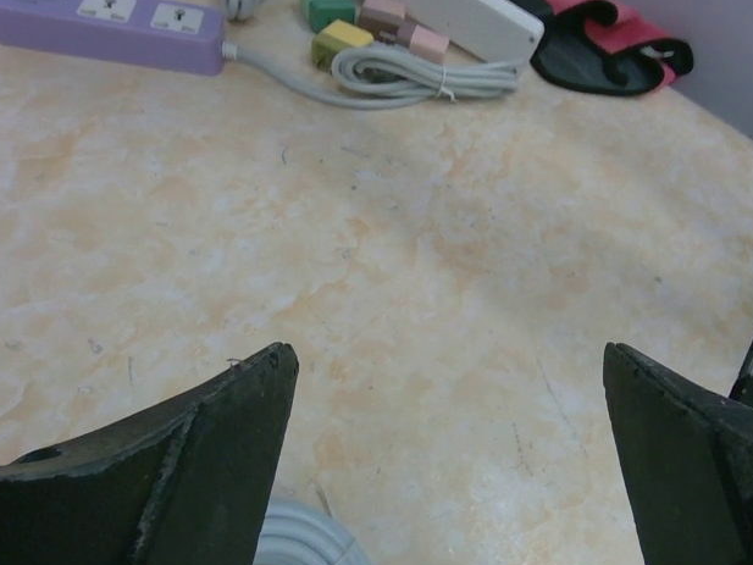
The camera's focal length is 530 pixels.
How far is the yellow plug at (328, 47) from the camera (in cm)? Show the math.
Real size ≈ 5.2 cm
Endpoints: (311, 59), (359, 28)
Size in pixels = √((359 - 311)² + (59 - 28)²) = 57 px
Depth = focal length · real size / size in pixels = 530 · 5.2 / 57 = 48.4 cm
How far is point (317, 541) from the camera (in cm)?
22.3
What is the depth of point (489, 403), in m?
0.325
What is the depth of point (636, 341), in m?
0.381
